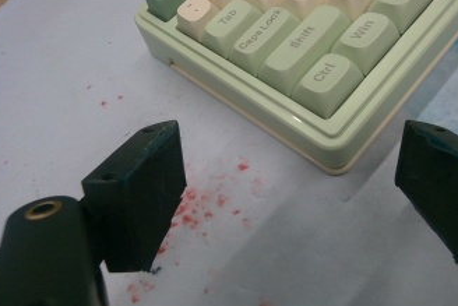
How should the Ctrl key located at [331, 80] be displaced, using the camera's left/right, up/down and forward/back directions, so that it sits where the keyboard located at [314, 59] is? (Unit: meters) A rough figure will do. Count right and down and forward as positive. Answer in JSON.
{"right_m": 0.00, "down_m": -0.01, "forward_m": 0.01}
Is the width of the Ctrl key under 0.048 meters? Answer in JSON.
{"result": true}
